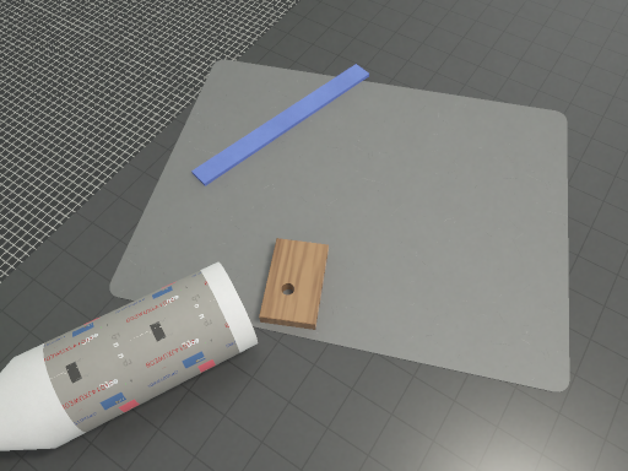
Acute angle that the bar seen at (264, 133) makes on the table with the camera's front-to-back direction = 49 degrees
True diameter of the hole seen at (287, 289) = 0.011m
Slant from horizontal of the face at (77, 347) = 11 degrees
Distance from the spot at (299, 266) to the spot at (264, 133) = 0.161m
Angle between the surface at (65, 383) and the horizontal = 22 degrees
